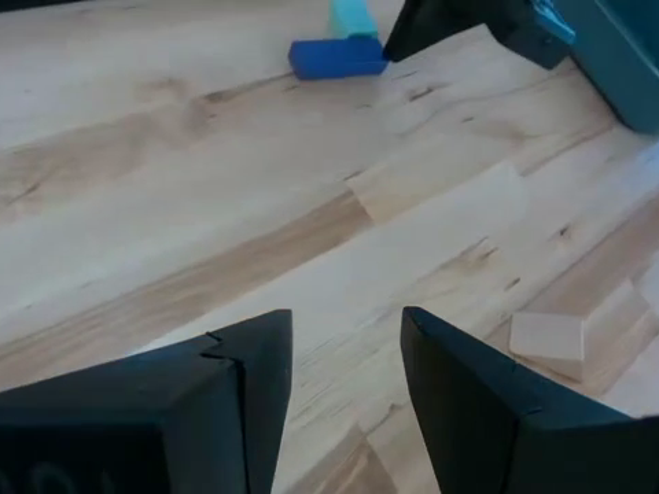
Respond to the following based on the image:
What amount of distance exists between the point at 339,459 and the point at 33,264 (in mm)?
181

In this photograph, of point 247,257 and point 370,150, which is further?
point 370,150

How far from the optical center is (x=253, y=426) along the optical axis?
2.56 inches

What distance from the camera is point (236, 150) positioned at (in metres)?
0.28

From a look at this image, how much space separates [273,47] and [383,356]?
231 mm

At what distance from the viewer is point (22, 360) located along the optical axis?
0.19m

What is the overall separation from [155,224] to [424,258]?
169 mm

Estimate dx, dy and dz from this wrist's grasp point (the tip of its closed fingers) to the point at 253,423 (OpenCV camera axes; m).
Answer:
(-0.015, 0.006, -0.045)

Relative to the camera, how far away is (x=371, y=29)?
1.137ft

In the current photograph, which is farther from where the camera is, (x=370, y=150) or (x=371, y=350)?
(x=370, y=150)

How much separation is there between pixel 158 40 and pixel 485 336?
289 millimetres

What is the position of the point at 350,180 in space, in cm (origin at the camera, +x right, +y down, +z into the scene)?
(1.4, -4.5, 30.0)

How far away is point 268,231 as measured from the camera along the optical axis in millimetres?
263

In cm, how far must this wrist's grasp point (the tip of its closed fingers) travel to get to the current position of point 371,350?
15.3

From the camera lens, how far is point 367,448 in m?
0.23

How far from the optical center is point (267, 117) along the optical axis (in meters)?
0.30

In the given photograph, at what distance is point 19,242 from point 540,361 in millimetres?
307

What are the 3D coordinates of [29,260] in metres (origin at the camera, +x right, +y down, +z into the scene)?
(-0.147, 0.006, 0.209)

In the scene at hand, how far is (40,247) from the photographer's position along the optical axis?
0.21 meters

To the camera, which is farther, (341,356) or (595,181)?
(595,181)

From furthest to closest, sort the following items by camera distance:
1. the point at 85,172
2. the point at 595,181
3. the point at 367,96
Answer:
the point at 595,181
the point at 367,96
the point at 85,172

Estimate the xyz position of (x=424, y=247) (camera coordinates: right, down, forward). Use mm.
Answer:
(63, 1, 300)

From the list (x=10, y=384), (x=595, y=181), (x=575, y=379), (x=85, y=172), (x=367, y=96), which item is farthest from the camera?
(x=595, y=181)

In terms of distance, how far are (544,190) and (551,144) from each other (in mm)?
55

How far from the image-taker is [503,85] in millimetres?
405

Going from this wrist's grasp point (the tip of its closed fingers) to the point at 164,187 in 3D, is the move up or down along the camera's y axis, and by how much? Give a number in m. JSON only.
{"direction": "up", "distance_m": 0.054}

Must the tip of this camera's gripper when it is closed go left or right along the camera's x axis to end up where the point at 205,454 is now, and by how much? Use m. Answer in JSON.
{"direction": "left", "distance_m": 0.017}
